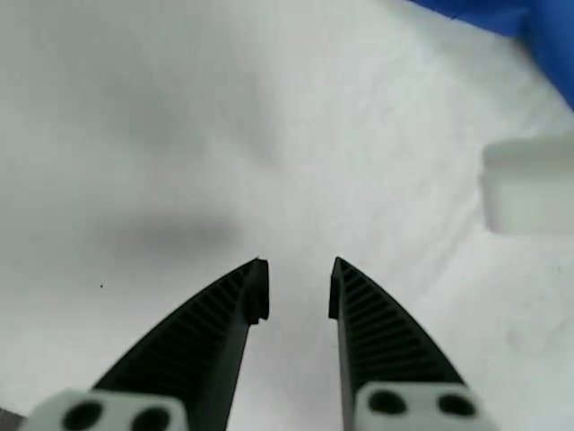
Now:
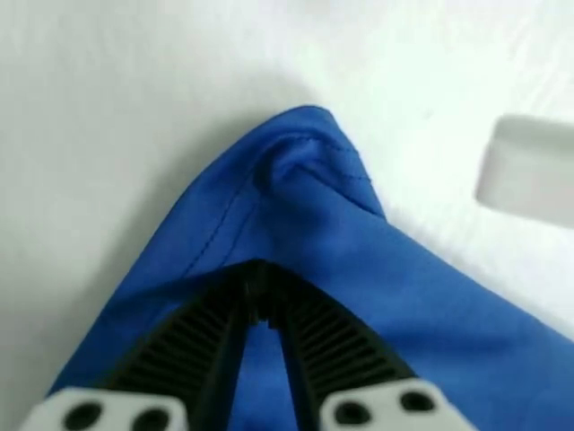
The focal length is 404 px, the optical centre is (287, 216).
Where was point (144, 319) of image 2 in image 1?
out of view
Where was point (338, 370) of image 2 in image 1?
on the gripper
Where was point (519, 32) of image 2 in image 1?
out of view
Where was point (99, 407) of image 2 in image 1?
on the gripper
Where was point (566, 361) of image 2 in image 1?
out of view
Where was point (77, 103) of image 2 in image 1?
out of view
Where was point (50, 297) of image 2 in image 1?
out of view
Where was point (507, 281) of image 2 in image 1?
out of view
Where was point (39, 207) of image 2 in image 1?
out of view
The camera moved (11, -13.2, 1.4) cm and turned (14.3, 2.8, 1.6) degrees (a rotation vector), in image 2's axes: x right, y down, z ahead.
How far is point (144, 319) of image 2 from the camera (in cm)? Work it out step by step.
Same point in image 1: out of view, so can't triangulate
Depth by eye ≈ 12.4 cm
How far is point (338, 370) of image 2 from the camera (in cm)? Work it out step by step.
Same point in image 1: it moves with the camera, so can't triangulate
Depth by eye ≈ 8.6 cm
